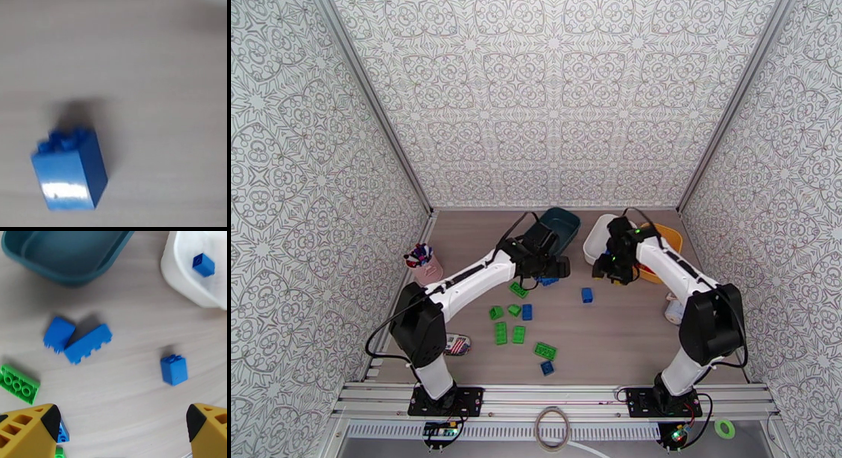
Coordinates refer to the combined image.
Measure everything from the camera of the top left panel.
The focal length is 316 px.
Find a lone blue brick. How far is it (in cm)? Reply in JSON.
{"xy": [70, 169], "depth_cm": 17.0}
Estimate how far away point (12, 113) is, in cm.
20.6
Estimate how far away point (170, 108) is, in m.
0.18
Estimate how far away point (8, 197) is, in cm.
23.7
